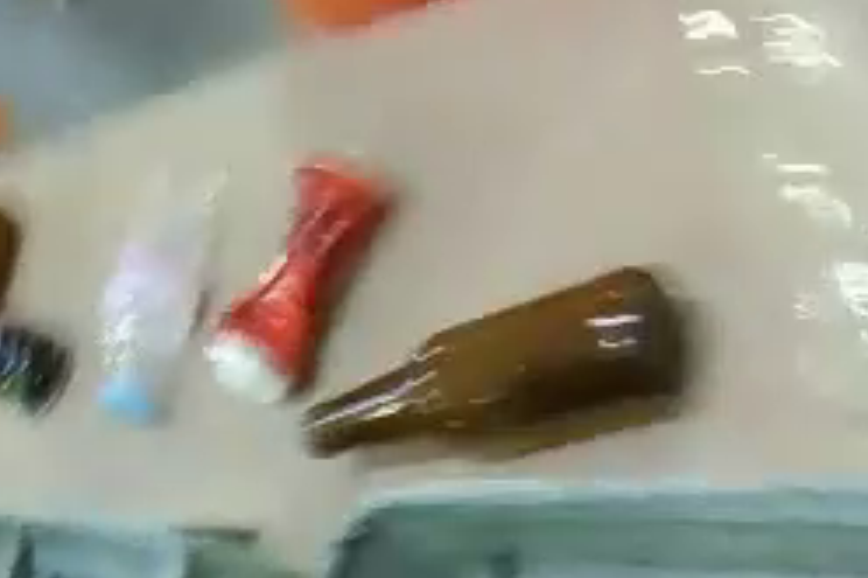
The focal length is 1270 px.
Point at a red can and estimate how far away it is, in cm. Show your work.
Location: (302, 274)
Edge pixels: (247, 388), (351, 170)
Span in pixels = √((351 − 247)² + (388 − 170)²) = 242 px
Real span ≈ 12.8 cm
Depth = focal length × real span ÷ span in pixels = 1270 × 12.8 ÷ 242 = 67.2 cm
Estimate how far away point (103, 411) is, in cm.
84.0
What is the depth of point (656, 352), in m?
0.471
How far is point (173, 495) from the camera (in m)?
0.739
